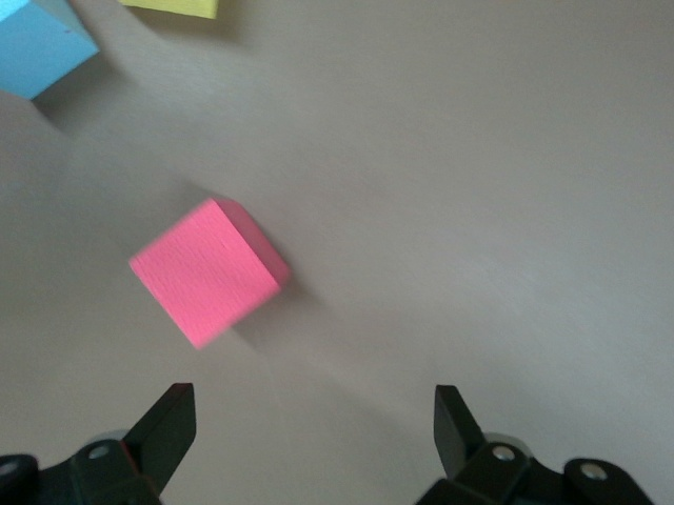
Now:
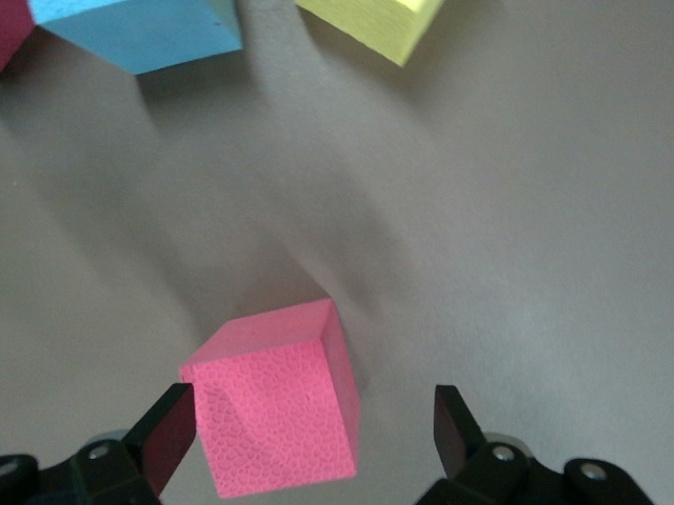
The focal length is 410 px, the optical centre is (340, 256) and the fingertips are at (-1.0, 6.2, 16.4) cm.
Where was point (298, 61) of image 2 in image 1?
[142, 44]
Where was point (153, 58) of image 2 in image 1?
[37, 78]
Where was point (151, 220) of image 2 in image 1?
[82, 198]
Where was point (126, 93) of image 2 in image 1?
[29, 114]
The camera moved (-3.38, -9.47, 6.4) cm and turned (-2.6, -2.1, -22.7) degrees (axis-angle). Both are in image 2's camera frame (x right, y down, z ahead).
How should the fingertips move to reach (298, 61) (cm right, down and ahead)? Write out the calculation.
Match in image 1: (142, 44)
Lens distortion: small
With the camera's turn undone = (142, 44) rotated by (2.6, 2.1, 22.7) degrees = (256, -36)
Shift in y = -36 - 61 = -97 px
Pixels from centre = -36 - 256 = -292 px
Depth = (focal length * move down - pixels from centre * move ahead) / shift = (410 * (-9.47) - (-292) * 6.4) / (-97) = (-3882.7 - (-1868.8)) / (-97) = -2013.9 / (-97) = 20.8 cm
Right of the camera ~ -2.1 cm
Down from the camera ~ -10.0 cm
Offset = (right, down, depth) - fingertips = (-2.1, -10.0, 20.8) - (-1.0, 6.2, 16.4) = (-1.1, -16.2, 4.4) cm
Is that point where the fingertips would close? no
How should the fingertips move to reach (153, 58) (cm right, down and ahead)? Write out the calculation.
Match in image 1: (37, 78)
Lens distortion: small
With the camera's turn undone = (37, 78) rotated by (2.6, 2.1, 22.7) degrees = (147, -42)
Shift in y = -42 - 58 = -100 px
Pixels from centre = -42 - 256 = -298 px
Depth = (focal length * move down - pixels from centre * move ahead) / shift = (410 * (-9.47) - (-298) * 6.4) / (-100) = (-3882.7 - (-1907.2)) / (-100) = -1975.5 / (-100) = 19.8 cm
Right of the camera ~ -9.1 cm
Down from the camera ~ -9.7 cm
Offset = (right, down, depth) - fingertips = (-9.1, -9.7, 19.8) - (-1.0, 6.2, 16.4) = (-8.1, -15.9, 3.4) cm
Is that point where the fingertips would close? no
